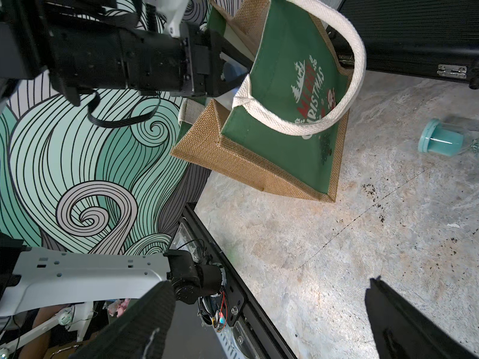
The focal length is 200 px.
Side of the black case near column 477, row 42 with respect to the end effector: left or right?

Right.

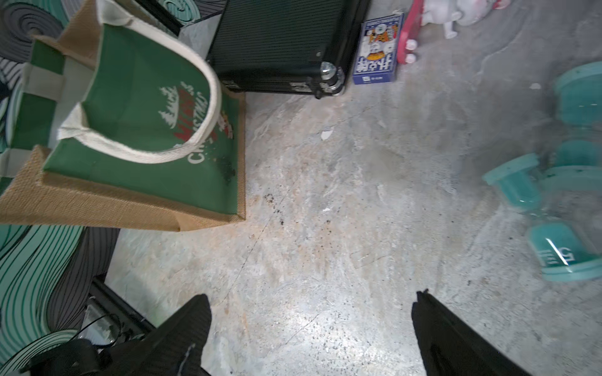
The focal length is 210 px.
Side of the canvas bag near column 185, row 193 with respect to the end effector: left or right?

Left.

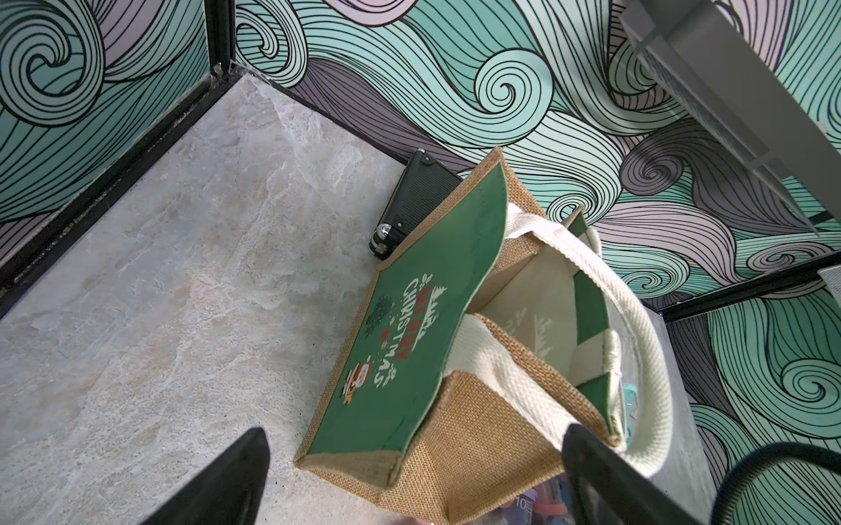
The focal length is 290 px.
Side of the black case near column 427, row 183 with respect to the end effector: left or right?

Right.

